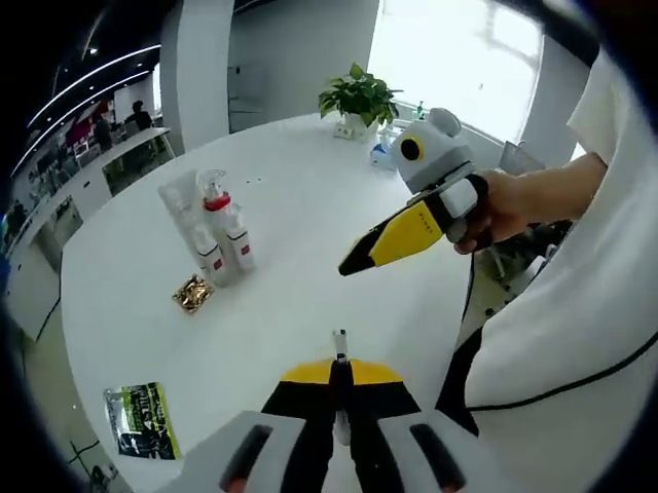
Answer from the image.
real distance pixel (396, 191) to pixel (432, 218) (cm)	50.2
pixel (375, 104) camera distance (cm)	75.6
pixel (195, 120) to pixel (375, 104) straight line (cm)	220.7
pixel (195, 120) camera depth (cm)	167.8
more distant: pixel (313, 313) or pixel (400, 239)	pixel (313, 313)
